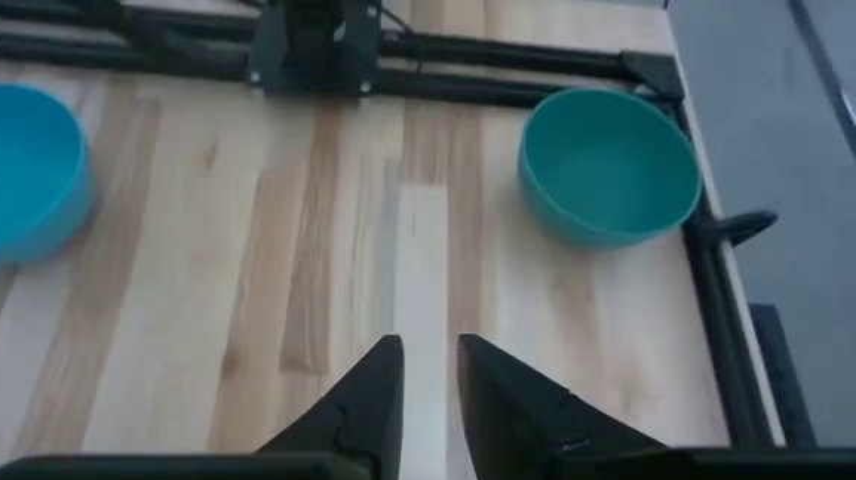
**Question:** Would a 75cm advance of the TCP along its approach vector fall short of the turquoise-blue bowl seen at (0, 184)? (yes/no)
**Answer:** no

**Question:** How far away from the viewer does the bright turquoise bowl seen at (610, 175) sit in cm?
**Answer:** roughly 45.0cm

**Question:** gripper has to go left to reach the turquoise-blue bowl seen at (0, 184)? (yes/no)
**Answer:** yes

